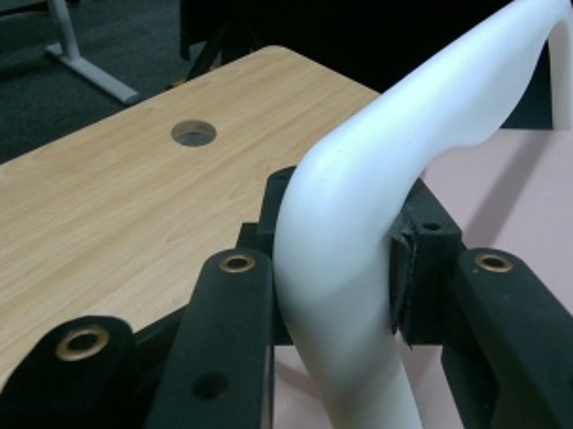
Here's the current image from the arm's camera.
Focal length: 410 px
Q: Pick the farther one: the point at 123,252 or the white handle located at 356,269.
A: the point at 123,252
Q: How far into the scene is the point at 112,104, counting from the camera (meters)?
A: 1.561 m
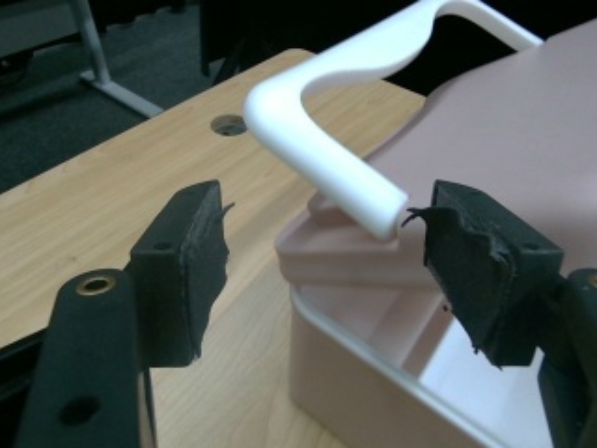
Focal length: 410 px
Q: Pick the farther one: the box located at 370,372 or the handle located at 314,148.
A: the box
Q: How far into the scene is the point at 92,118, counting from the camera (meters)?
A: 1.622 m
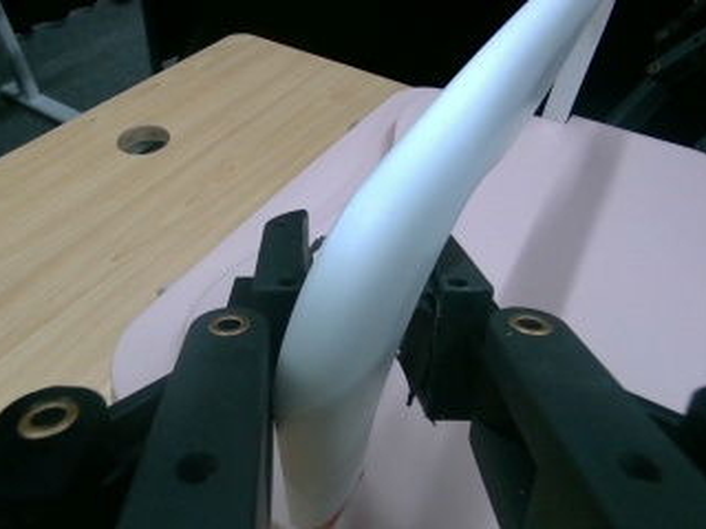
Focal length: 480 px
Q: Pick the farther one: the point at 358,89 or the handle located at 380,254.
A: the point at 358,89
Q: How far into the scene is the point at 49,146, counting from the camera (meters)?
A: 0.429 m
